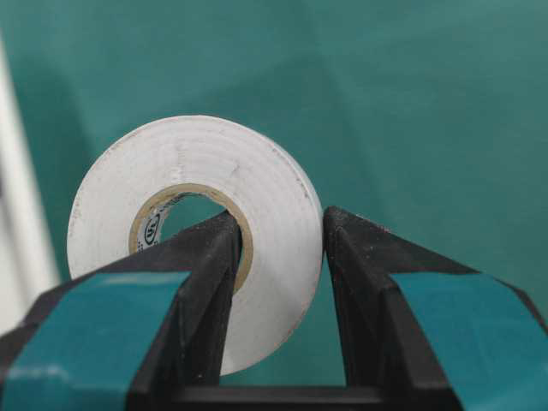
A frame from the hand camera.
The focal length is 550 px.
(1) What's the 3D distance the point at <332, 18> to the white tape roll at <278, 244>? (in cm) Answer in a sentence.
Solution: The 3D distance between the point at <332, 18> and the white tape roll at <278, 244> comes to 16.1cm.
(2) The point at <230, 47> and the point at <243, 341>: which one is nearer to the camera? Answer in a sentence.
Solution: Between the point at <230, 47> and the point at <243, 341>, the one that comes first in depth is the point at <243, 341>.
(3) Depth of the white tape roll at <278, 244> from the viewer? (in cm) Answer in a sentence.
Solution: Seen from the camera, the white tape roll at <278, 244> lies at a depth of 13.9cm.
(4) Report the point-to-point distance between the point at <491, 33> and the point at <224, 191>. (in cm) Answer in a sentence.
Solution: The 3D distance between the point at <491, 33> and the point at <224, 191> comes to 17.2cm.
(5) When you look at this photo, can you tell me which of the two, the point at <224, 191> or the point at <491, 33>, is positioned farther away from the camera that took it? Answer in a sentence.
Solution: Between the point at <224, 191> and the point at <491, 33>, the more distant from the lens is the point at <491, 33>.
